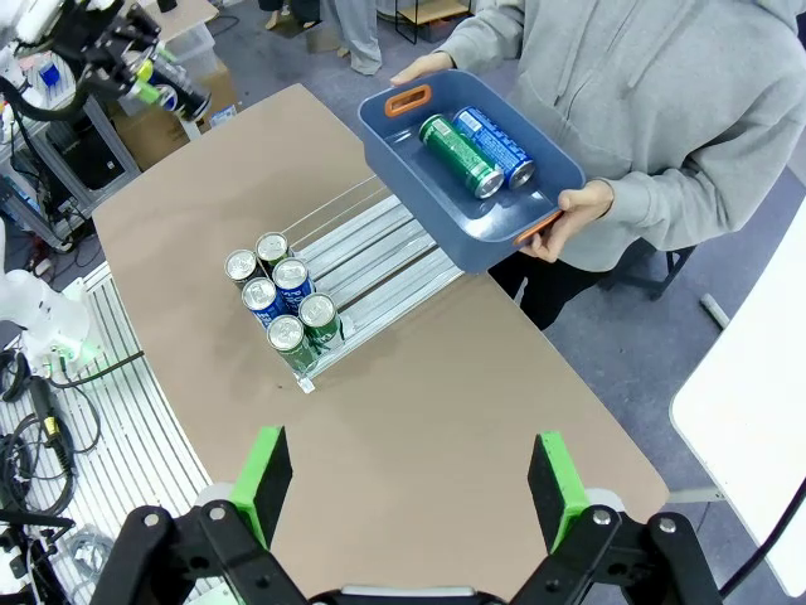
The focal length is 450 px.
1. Width across the green can at pixel (459, 156), please. In centimetres, please. Reply in plain English.
Side to side, the width of the green can at pixel (459, 156) is about 4.5 cm.
2. Depth estimate for the green can at pixel (459, 156), please. In centimetres, please. Reply in plain English.
The estimated depth of the green can at pixel (459, 156) from the camera is 59.5 cm.
3. What distance is there between the green can at pixel (459, 156) and the blue can at pixel (493, 145)? In centimetres, please. Reply in plain English.
Taking depth into account, the green can at pixel (459, 156) and the blue can at pixel (493, 145) are 5.1 cm apart.
